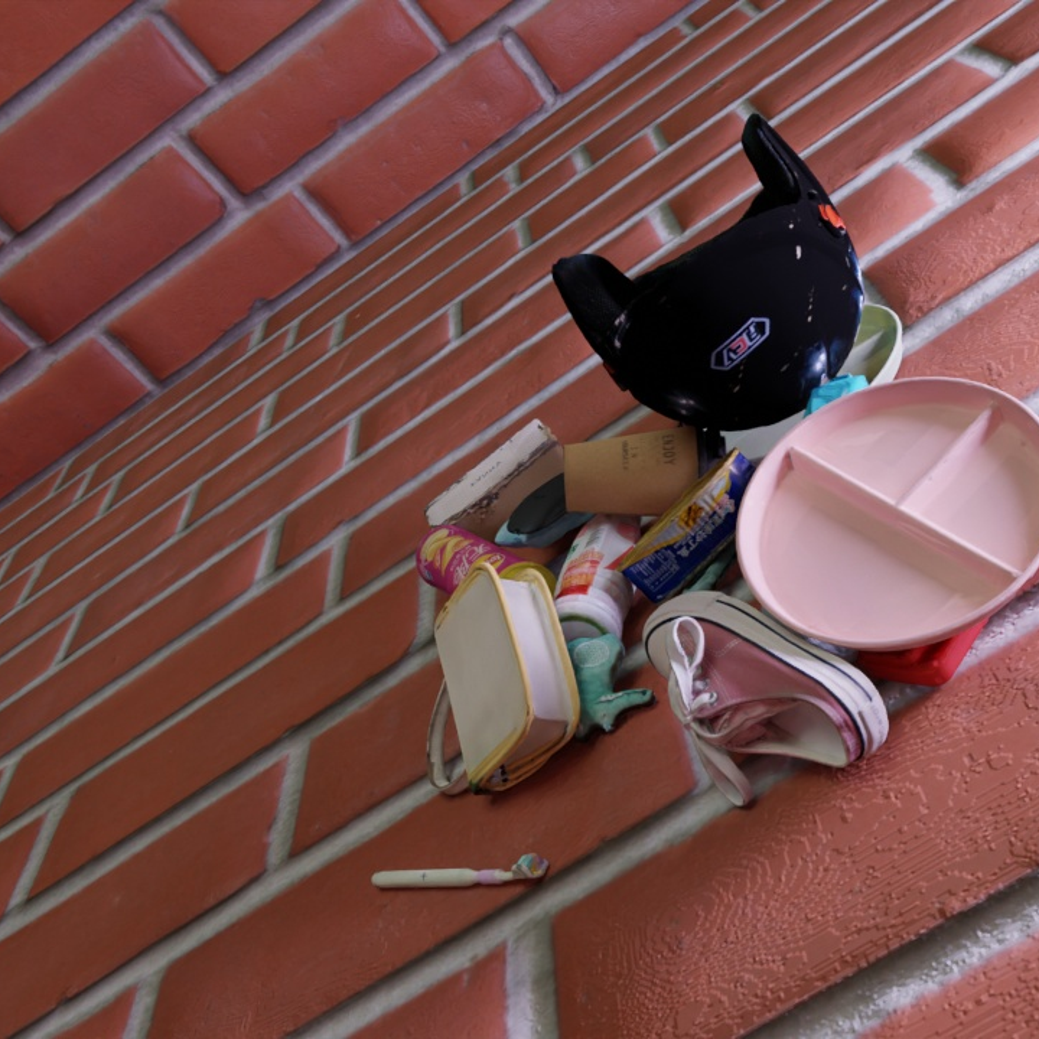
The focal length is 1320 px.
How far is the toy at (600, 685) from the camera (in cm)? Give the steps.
Edge pixels: (595, 636), (611, 730)
Actual size across the view ≈ 7.7 cm
Size in the image = √((611 - 595)² + (730 - 636)²) = 95 px
Depth = focal length × actual size / size in the image = 1320 × 7.7 / 95 = 107.0 cm
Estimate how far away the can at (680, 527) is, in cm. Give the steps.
Edge pixels: (633, 587), (754, 466)
Actual size across the view ≈ 14.4 cm
Size in the image = √((754 - 633)² + (587 - 466)²) = 171 px
Depth = focal length × actual size / size in the image = 1320 × 14.4 / 171 = 111.2 cm
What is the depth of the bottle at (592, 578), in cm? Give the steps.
Edge pixels: (602, 517), (590, 638)
Actual size across the view ≈ 10.9 cm
Size in the image = √((602 - 590)² + (638 - 517)²) = 122 px
Depth = focal length × actual size / size in the image = 1320 × 10.9 / 122 = 117.9 cm
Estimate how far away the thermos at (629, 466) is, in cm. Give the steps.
Edge pixels: (564, 486), (714, 465)
Actual size across the view ≈ 13.6 cm
Size in the image = √((714 - 564)² + (486 - 465)²) = 151 px
Depth = focal length × actual size / size in the image = 1320 × 13.6 / 151 = 118.9 cm
